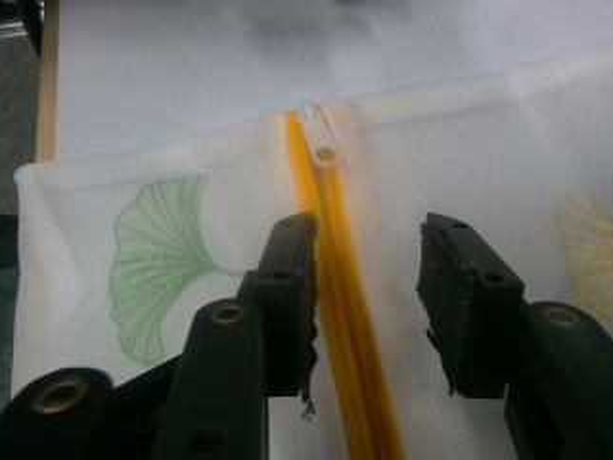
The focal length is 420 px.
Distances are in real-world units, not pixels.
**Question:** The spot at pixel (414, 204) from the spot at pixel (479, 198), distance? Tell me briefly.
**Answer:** Somewhere around 0.020 meters.

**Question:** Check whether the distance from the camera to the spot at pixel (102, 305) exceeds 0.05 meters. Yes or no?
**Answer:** yes

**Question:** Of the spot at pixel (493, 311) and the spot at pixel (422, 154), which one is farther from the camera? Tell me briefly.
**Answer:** the spot at pixel (422, 154)

